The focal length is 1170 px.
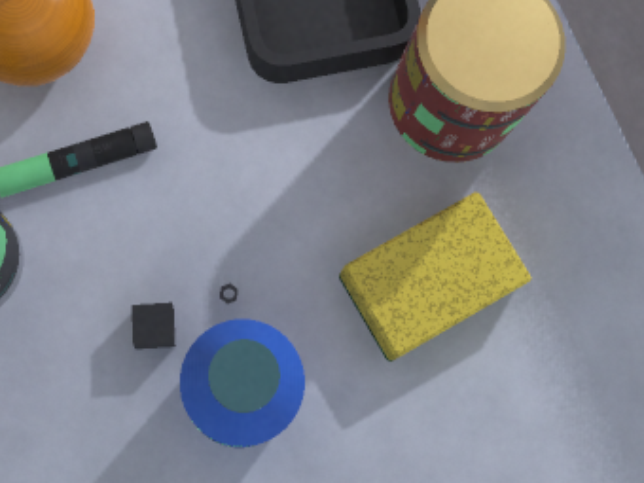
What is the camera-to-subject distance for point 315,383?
0.645 m

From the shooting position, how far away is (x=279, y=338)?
1.759 feet

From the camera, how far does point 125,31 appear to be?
67.2 centimetres

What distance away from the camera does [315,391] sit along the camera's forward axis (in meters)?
0.644

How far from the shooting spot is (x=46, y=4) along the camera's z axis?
23.65 inches

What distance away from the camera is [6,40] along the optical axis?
23.60 inches
